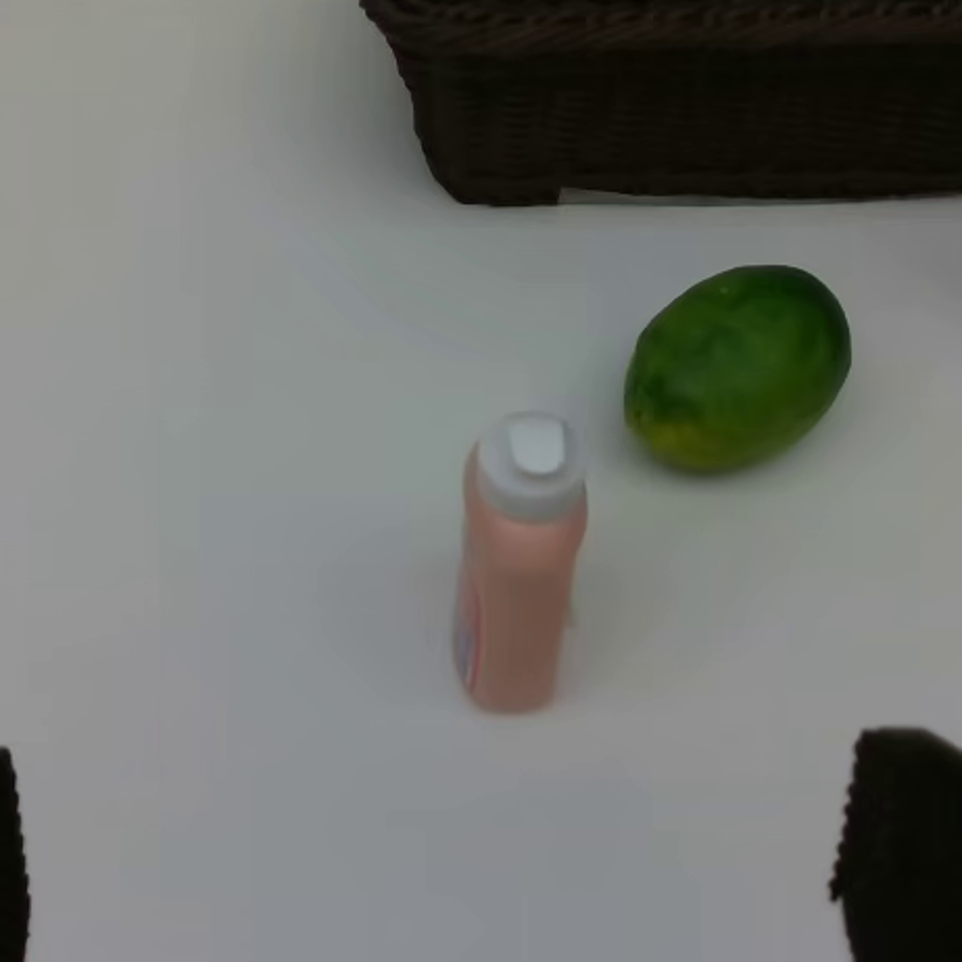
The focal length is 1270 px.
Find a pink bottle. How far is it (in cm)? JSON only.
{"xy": [526, 466], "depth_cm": 31.4}
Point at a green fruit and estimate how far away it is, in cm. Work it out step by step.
Pixel: (741, 366)
Opposite edges: (654, 452), (822, 284)
Span in pixels = √((822 − 654)² + (452 − 284)²) = 238 px
Real span ≈ 7.9 cm
Depth = focal length × real span ÷ span in pixels = 1270 × 7.9 ÷ 238 = 42.2 cm
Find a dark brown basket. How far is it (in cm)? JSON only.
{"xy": [856, 80], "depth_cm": 47.4}
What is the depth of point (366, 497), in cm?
44.9
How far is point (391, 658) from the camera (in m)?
0.409
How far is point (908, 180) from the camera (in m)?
0.526
